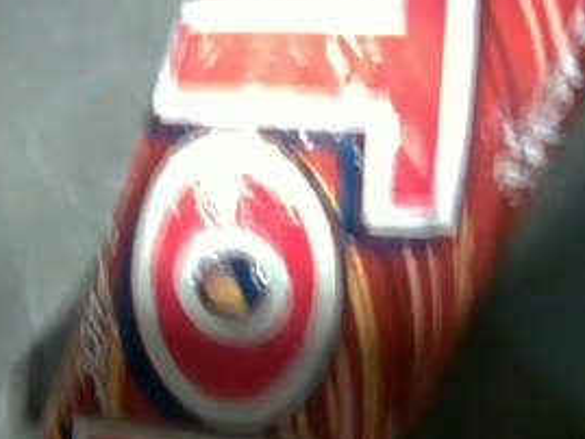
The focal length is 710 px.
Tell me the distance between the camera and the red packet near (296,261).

about 7.5cm

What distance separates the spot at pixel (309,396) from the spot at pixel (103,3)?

about 5.5cm

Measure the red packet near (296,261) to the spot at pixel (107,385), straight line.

about 2.8cm

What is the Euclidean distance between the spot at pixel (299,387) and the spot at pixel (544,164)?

about 3.6cm

